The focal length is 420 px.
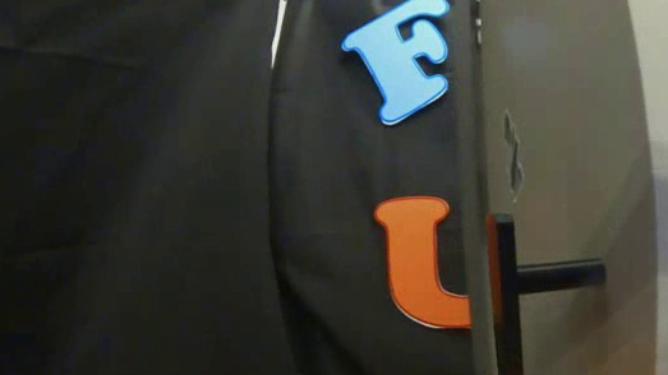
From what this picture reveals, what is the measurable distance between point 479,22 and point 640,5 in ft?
0.83

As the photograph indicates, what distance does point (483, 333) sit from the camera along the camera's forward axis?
0.28m

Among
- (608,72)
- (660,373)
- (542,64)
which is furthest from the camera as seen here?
(542,64)

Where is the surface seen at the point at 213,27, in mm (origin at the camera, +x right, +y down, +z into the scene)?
(-310, -392, 837)

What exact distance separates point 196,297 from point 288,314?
10.24 inches

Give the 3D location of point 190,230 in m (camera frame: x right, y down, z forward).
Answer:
(-0.288, 0.081, 0.766)

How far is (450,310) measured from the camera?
764mm

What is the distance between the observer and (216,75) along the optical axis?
84.5 cm

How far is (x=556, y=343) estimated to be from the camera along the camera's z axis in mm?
150

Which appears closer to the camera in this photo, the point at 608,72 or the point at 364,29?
the point at 608,72

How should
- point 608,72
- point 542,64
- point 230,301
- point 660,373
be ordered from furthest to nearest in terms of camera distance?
1. point 230,301
2. point 542,64
3. point 608,72
4. point 660,373

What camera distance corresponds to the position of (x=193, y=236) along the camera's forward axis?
2.518 feet

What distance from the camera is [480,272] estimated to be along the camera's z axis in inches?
11.29

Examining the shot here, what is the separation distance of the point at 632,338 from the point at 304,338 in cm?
89.8

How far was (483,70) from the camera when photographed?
0.30 meters

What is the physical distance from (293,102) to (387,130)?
260mm

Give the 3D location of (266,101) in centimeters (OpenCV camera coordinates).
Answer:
(-17.2, -22.2, 94.1)

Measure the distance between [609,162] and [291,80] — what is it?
3.110ft

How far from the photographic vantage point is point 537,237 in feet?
0.59

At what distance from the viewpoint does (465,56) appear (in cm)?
31.2

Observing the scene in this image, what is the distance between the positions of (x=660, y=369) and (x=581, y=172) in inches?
3.32

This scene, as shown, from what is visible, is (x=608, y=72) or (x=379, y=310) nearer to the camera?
(x=608, y=72)

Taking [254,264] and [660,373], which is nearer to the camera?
[660,373]
